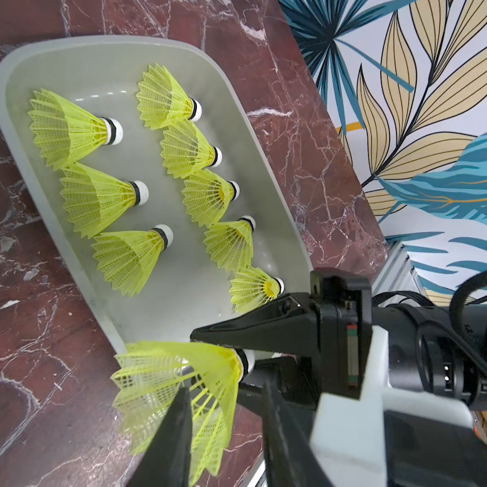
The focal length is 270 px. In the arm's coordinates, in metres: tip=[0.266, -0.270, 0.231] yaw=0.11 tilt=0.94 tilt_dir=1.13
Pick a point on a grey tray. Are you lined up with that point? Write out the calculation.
Grey tray: at (93, 68)
Going straight down, the gripper lands at: (97, 353)
Offset right in the image ≈ -0.044 m
Offset up in the image ≈ 0.260 m
Image right, in the arm's axes = (cos(yaw), sin(yaw)) = (cos(0.11), sin(0.11)) = (0.994, 0.110)
Image up, in the arm's axes = (-sin(yaw), cos(yaw)) = (-0.110, 0.994)
Move = offset right · image right + offset up · image up = -0.044 · (0.994, 0.110) + 0.260 · (-0.110, 0.994) = (-0.072, 0.254) m
New position = tip + move = (0.266, -0.270) + (-0.072, 0.254) = (0.194, -0.016) m
Distance to move = √((-0.072)² + 0.254²) = 0.264 m
Lined up (within 0.02 m)? 0.264 ≥ 0.02, so no
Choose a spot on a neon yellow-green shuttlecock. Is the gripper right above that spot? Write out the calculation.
Neon yellow-green shuttlecock: at (166, 105)
Going straight down, the gripper lands at: (97, 353)
Offset right in the image ≈ 0.038 m
Offset up in the image ≈ 0.258 m
Image right, in the arm's axes = (cos(yaw), sin(yaw)) = (cos(0.11), sin(0.11)) = (0.994, 0.110)
Image up, in the arm's axes = (-sin(yaw), cos(yaw)) = (-0.110, 0.994)
Move = offset right · image right + offset up · image up = 0.038 · (0.994, 0.110) + 0.258 · (-0.110, 0.994) = (0.009, 0.261) m
New position = tip + move = (0.266, -0.270) + (0.009, 0.261) = (0.275, -0.009) m
Distance to move = √(0.009² + 0.261²) = 0.261 m
Lined up (within 0.02 m)? 0.261 ≥ 0.02, so no
